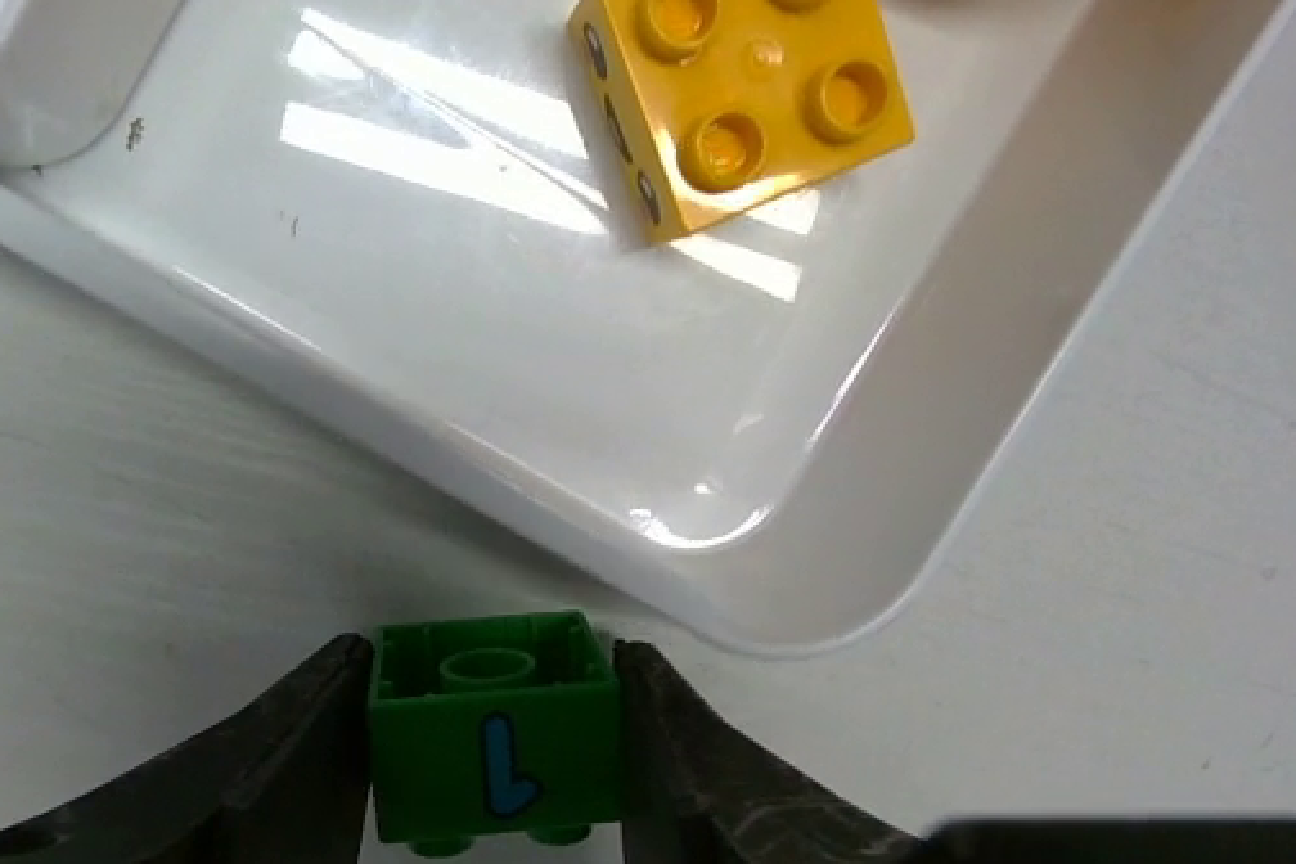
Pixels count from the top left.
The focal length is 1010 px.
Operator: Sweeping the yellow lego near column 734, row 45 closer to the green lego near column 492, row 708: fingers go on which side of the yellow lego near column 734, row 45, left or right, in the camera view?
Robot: Right
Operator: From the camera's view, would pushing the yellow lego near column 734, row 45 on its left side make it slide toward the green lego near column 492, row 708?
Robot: No
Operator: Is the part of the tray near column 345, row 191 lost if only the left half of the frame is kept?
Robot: No
